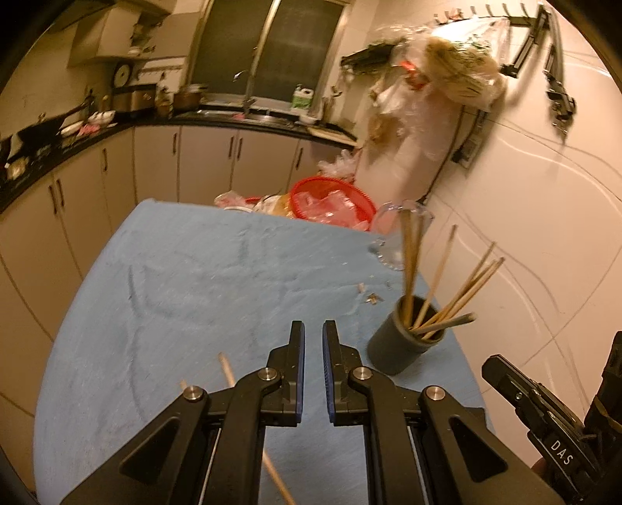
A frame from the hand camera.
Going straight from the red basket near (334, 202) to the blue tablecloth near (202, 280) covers 567 mm.
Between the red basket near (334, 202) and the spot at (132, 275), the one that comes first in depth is the spot at (132, 275).
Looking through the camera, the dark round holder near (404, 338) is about 265 mm away.
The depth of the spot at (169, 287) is 322 mm.
